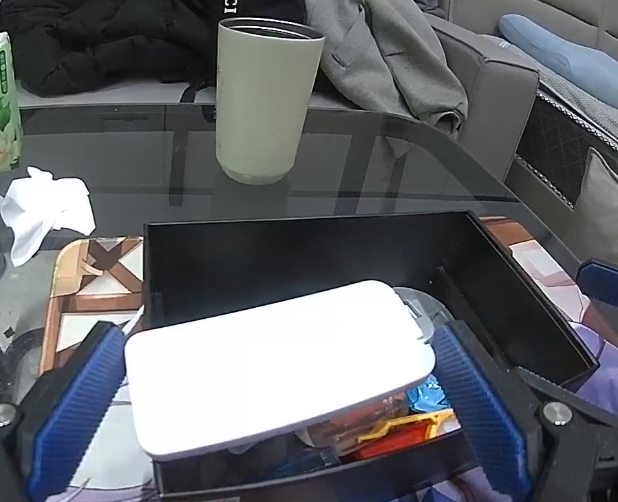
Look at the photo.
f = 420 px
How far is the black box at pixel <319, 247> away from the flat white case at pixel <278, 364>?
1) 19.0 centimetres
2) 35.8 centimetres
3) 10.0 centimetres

3)

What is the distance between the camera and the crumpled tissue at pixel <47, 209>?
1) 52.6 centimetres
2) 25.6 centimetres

2)

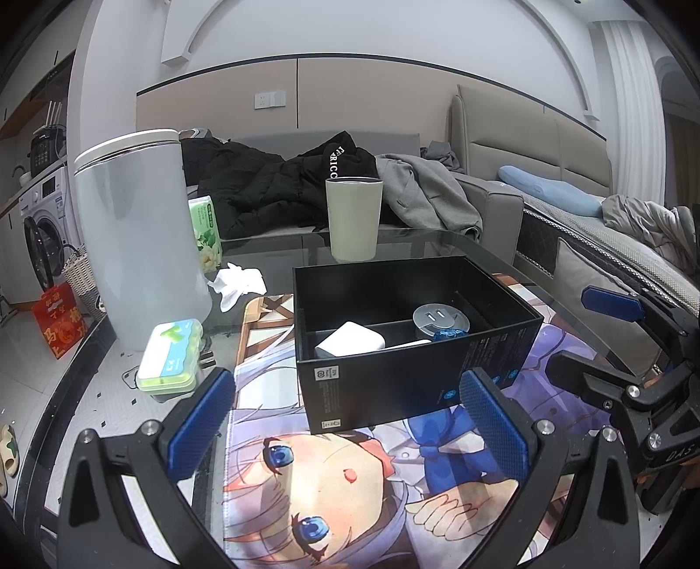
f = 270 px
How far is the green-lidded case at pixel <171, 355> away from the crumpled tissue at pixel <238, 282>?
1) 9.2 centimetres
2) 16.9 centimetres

2)

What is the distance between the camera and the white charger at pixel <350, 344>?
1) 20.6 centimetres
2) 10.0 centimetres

1)

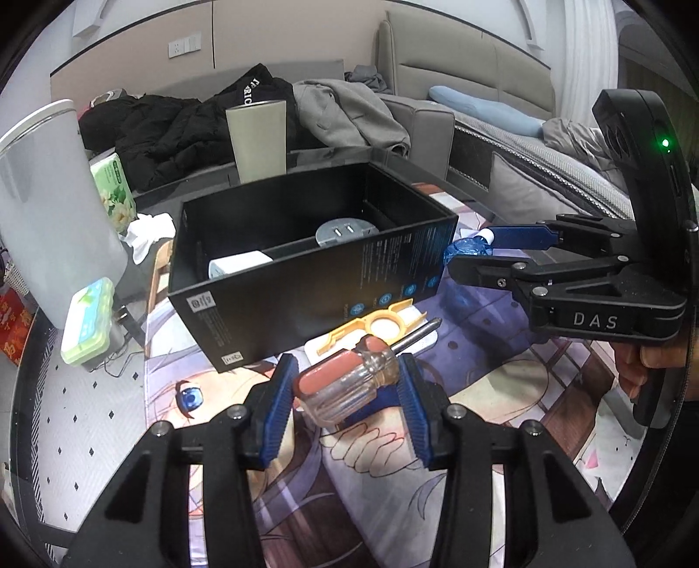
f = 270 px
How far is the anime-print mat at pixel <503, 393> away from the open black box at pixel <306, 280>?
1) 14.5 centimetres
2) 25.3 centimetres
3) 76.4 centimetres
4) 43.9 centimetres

1)

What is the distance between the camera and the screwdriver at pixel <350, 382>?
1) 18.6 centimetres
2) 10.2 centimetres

2)

